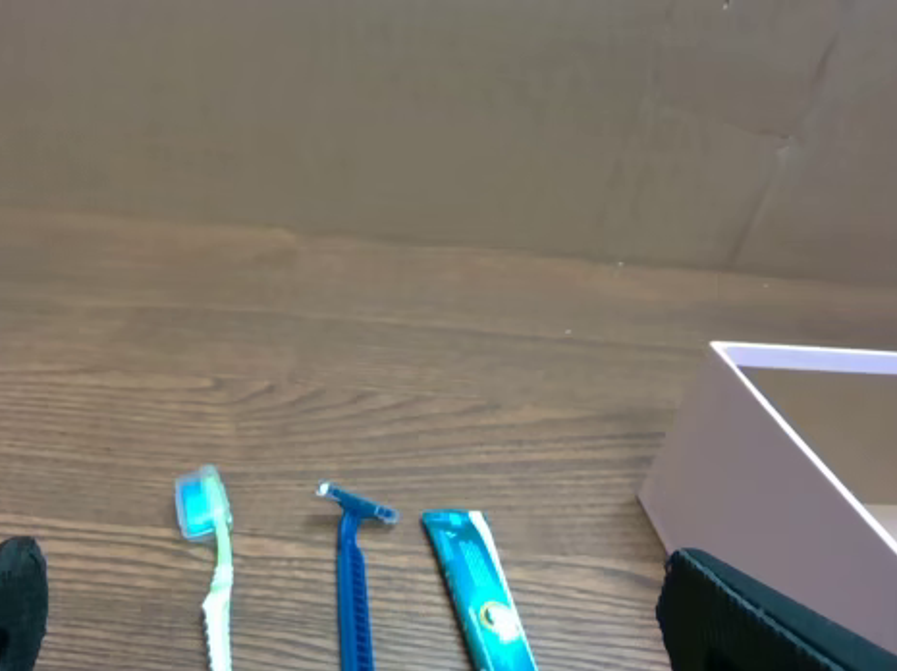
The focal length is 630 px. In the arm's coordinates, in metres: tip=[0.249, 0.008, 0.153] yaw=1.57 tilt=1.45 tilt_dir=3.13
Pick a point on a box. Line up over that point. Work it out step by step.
Box: at (809, 481)
Where the gripper would land: below the picture
Gap right in the picture ≈ 0.179 m
Gap up in the picture ≈ 0.109 m
Picture right, in the arm's axes = (cos(yaw), sin(yaw)) = (cos(1.57), sin(1.57)) = (0.001, 1.000)
Picture up, in the arm's axes = (-sin(yaw), cos(yaw)) = (-1.000, 0.001)
Move = gap right × picture right + gap up × picture up = 0.179 × (0.001, 1.000) + 0.109 × (-1.000, 0.001) = (-0.109, 0.179) m
Target = tip + move = (0.249, 0.008) + (-0.109, 0.179) = (0.140, 0.187) m
Distance to move = √((-0.109)² + 0.179²) = 0.210 m
Lined up before moving (within 0.02 m)? 0.210 ≥ 0.02, so no
